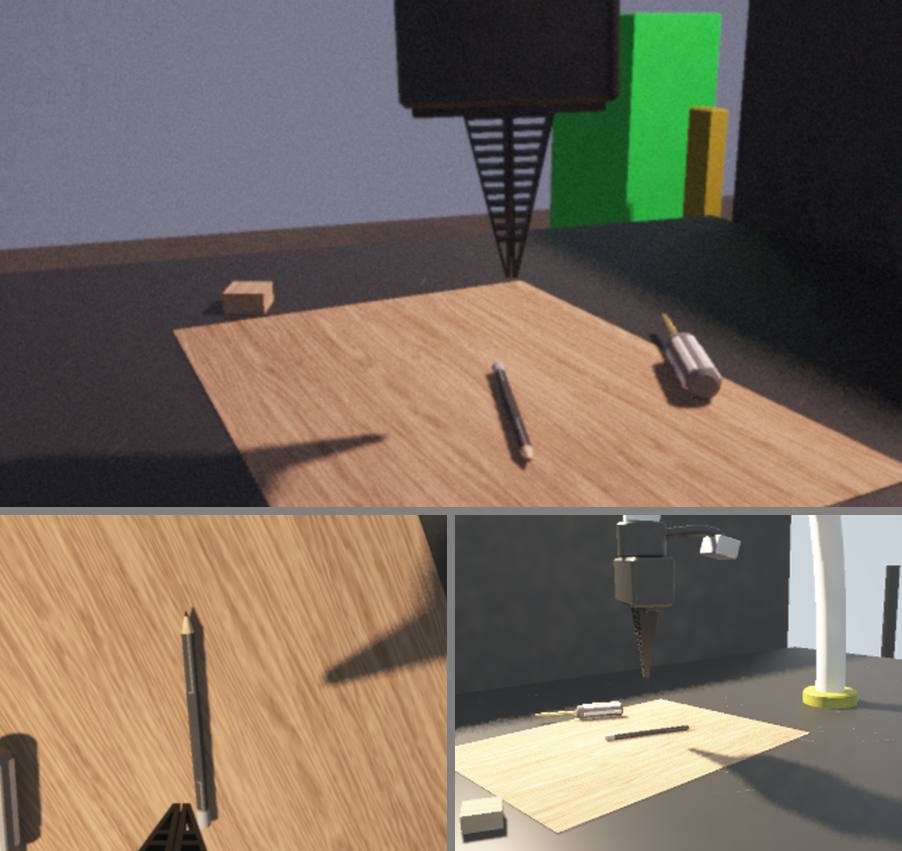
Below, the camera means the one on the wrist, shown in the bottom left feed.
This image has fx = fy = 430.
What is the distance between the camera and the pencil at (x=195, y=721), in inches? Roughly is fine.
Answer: About 10 inches.
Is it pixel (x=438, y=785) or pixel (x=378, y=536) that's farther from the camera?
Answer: Pixel (x=438, y=785).
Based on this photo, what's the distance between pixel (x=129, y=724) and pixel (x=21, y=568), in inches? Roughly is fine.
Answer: About 4 inches.
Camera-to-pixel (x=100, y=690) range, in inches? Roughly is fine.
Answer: About 10 inches.
